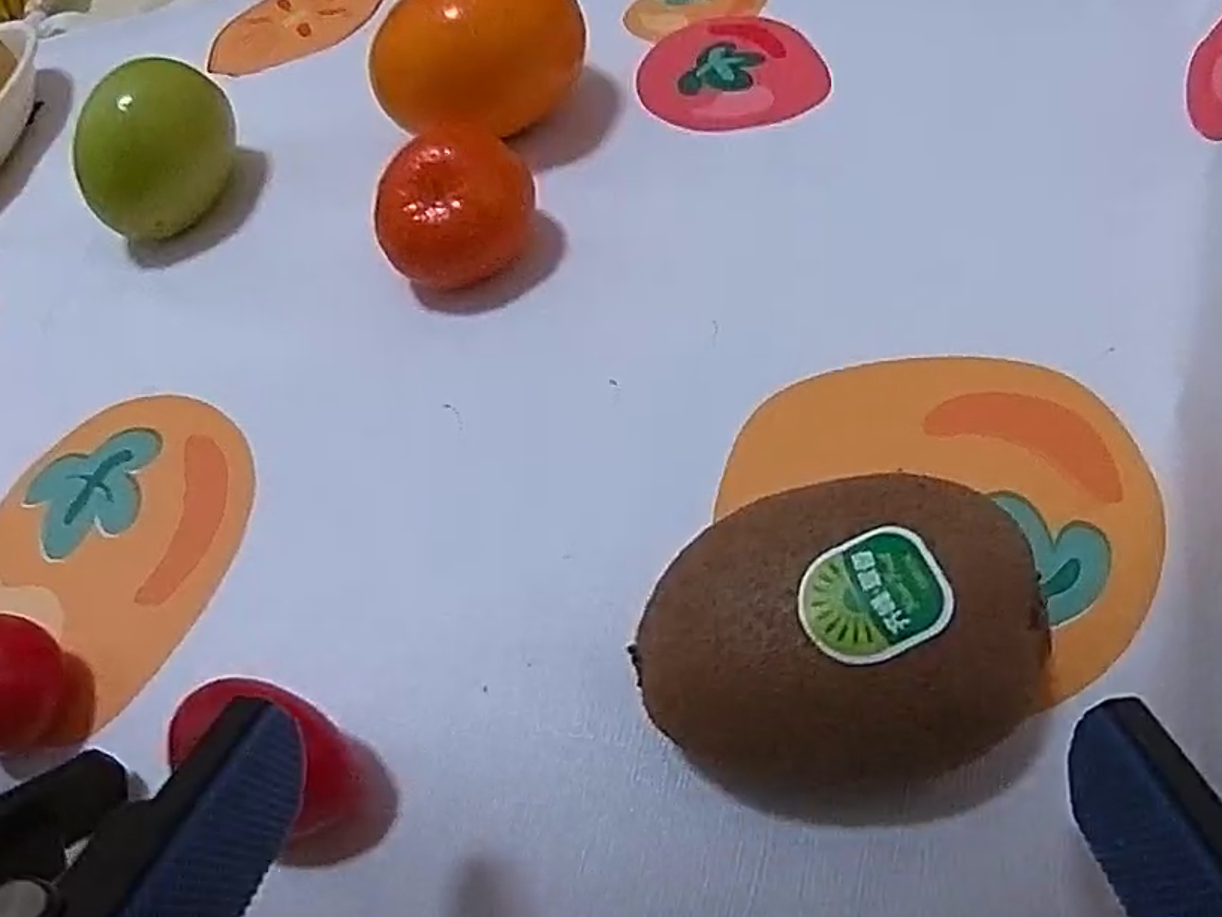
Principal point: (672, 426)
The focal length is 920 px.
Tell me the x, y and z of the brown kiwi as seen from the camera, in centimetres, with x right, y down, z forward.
2.3, 2.5, 12.2
